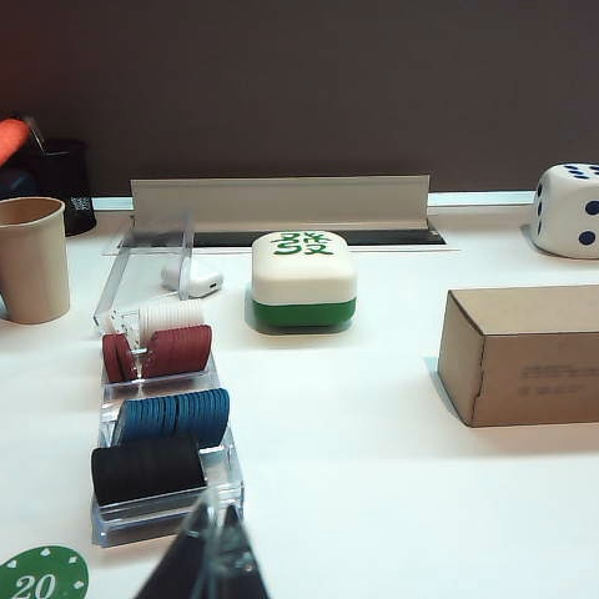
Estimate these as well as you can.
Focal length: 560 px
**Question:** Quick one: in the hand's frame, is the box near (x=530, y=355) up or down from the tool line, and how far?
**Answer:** down 11.4 cm

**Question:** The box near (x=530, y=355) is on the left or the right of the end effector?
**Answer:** right

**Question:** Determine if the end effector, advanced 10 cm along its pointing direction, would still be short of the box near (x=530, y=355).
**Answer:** yes

